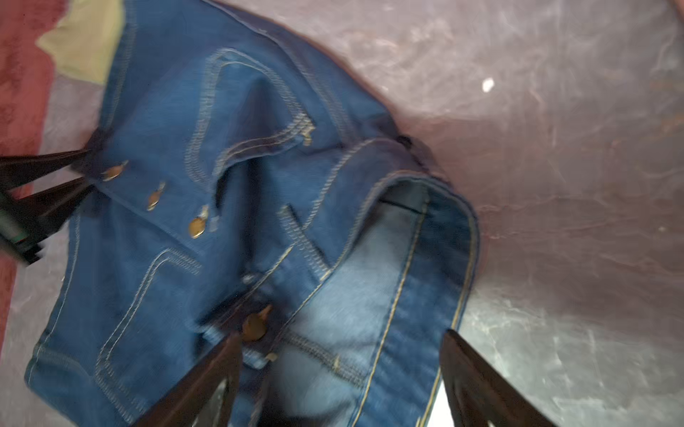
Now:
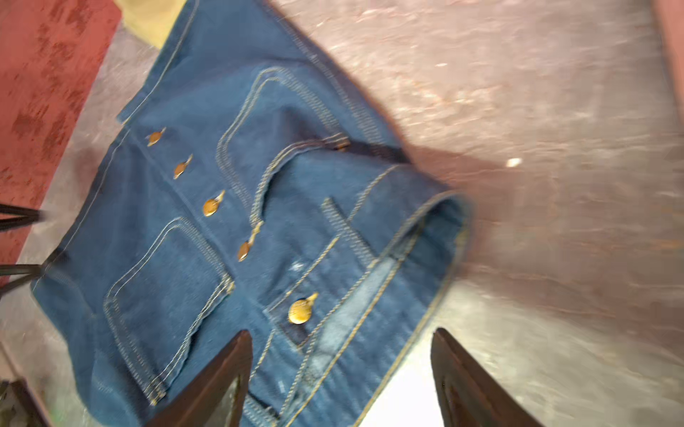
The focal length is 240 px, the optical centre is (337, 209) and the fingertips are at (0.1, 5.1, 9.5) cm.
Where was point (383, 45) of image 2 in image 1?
[323, 6]
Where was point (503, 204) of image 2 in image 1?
[488, 133]
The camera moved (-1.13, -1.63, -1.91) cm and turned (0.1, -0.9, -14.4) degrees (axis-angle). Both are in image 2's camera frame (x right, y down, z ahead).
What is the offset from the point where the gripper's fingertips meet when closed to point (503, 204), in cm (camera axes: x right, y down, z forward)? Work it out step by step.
Match in image 1: (488, 133)
Lens distortion: small, but non-square pixels can throw off triangulation
Estimated depth ≈ 17.3 cm
Right of the camera = (x - centre x) · depth / focal length = (503 - 337) · 17.3 / 240 = 12.0 cm
Down from the camera = (y - centre y) · depth / focal length = (204 - 209) · 17.3 / 240 = -0.4 cm
From the fingertips = (right, down, depth) - fingertips = (12.0, -0.4, 17.3) - (0.1, 5.1, 9.5) = (11.9, -5.5, 7.8) cm
Between the fingers? no
